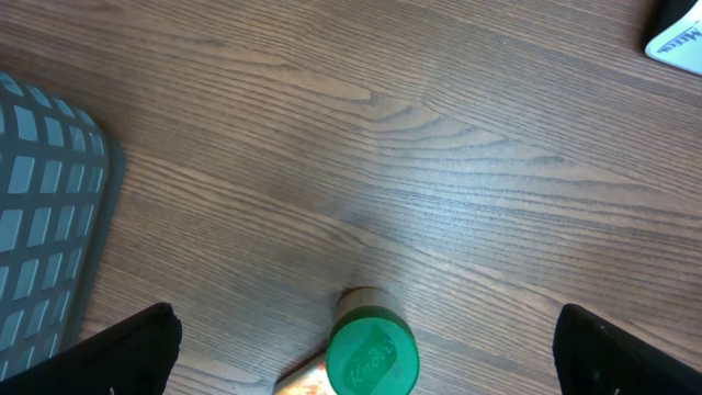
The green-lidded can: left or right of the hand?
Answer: Right.
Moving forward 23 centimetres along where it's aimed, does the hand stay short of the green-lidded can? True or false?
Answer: False.
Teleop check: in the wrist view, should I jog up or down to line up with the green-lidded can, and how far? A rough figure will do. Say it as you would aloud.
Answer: Down: thirteen centimetres.
